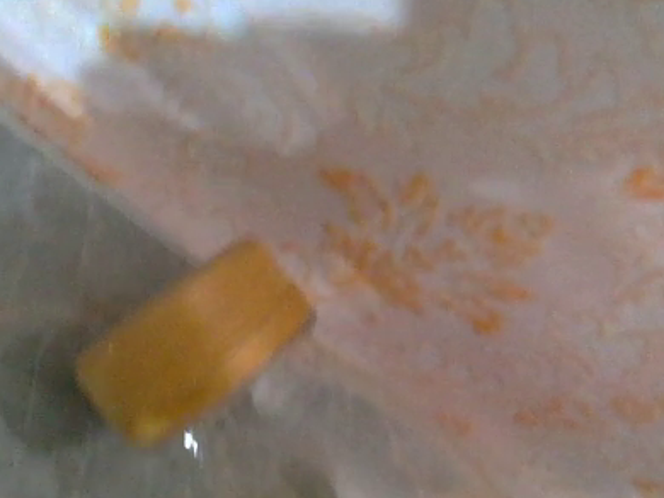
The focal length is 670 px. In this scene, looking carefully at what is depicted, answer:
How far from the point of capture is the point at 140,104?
0.431ft

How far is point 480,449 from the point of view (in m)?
0.20

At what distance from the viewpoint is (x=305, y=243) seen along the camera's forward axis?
0.497ft

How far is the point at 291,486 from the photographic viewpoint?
151 mm

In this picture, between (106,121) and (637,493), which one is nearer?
(106,121)

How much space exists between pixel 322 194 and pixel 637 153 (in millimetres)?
57

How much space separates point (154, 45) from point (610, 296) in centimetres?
10.0

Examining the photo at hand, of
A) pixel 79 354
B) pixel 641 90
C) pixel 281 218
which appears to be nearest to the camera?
pixel 641 90

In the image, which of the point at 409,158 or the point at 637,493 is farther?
the point at 637,493

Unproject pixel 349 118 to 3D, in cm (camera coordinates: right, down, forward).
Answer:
(0.3, -2.3, 12.1)

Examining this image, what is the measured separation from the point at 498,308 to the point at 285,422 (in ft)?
0.18

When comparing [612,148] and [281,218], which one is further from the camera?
[281,218]

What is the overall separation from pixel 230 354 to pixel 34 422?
0.127ft

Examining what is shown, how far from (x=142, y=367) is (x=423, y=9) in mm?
70

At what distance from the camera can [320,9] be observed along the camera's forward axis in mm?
105

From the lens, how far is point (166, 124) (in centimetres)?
13.4

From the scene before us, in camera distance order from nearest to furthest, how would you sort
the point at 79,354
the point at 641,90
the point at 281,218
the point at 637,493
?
1. the point at 641,90
2. the point at 79,354
3. the point at 281,218
4. the point at 637,493

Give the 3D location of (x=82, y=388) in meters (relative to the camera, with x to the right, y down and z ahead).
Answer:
(-0.047, 0.026, 0.121)

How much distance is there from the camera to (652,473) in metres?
0.19

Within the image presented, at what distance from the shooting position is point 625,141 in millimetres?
109

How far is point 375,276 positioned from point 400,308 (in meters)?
0.01

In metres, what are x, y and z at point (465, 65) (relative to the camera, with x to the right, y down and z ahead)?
(0.020, -0.028, 0.106)

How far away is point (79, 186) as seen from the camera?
5.17 inches
